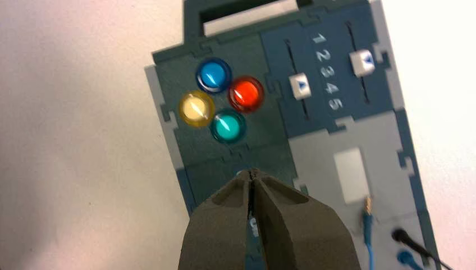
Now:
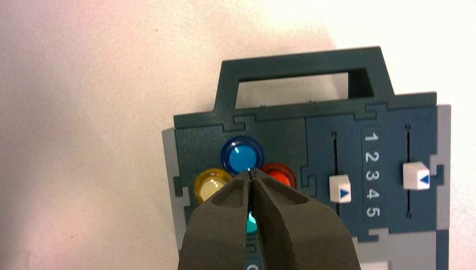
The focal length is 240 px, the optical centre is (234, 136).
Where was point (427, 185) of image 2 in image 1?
[371, 64]
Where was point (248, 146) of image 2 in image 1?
[217, 66]
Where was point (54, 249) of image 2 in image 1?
[76, 217]
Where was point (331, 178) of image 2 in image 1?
[290, 77]
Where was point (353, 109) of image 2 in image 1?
[298, 17]
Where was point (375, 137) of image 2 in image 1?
[322, 37]
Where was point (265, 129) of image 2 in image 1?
[228, 48]
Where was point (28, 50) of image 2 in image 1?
[29, 45]
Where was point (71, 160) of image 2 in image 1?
[78, 133]
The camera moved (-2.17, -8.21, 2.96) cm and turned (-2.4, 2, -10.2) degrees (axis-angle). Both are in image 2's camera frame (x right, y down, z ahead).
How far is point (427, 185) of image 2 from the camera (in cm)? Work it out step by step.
Match in image 1: (371, 64)
Lens distortion: small
Corrected for the turn = (371, 64) rotated by (2.4, -2, 10.2) degrees = (373, 79)
Shift in y = 79 - 185 = -106 px
Pixels from centre = 79 - 136 = -57 px
Depth = (focal length × move down - pixels from centre × move ahead) / shift = (240 × (-8.21) - (-57) × 2.96) / (-106) = (-1970.4 - (-168.72)) / (-106) = -1801.68 / (-106) = 17.0 cm
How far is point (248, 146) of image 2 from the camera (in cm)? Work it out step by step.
Match in image 1: (217, 66)
Lens distortion: small
Corrected for the turn = (217, 66) rotated by (2.4, -2, 10.2) degrees = (222, 52)
Shift in y = 52 - 146 = -94 px
Pixels from centre = 52 - 136 = -84 px
Depth = (focal length × move down - pixels from centre × move ahead) / shift = (240 × (-8.21) - (-84) × 2.96) / (-94) = (-1970.4 - (-248.64)) / (-94) = -1721.76 / (-94) = 18.3 cm
